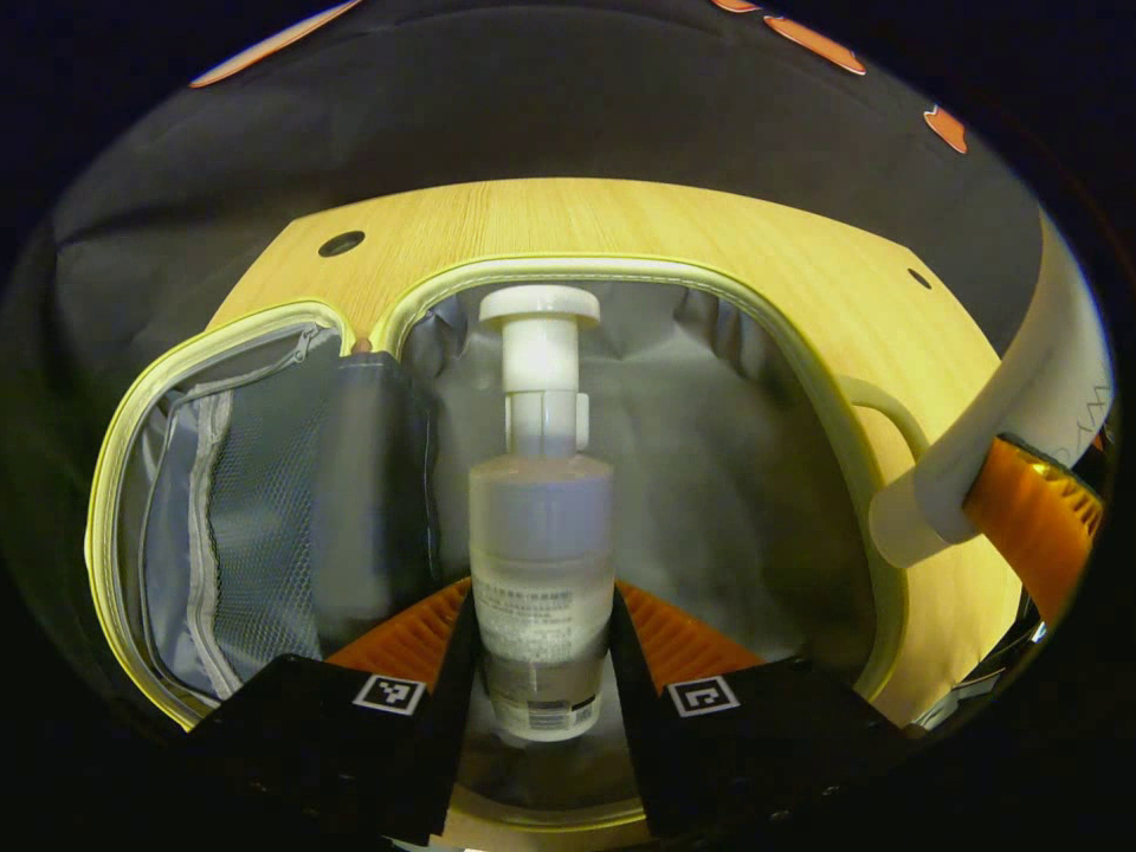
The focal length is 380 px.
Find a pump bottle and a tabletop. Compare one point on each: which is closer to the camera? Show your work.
Pump bottle: at (541, 556), depth: about 9.8 cm
Tabletop: at (618, 218), depth: about 36.2 cm
Depths: 9.8 < 36.2
Closer to the camera: pump bottle
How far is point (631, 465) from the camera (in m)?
0.195
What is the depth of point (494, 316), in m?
0.095
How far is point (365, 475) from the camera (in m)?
0.130
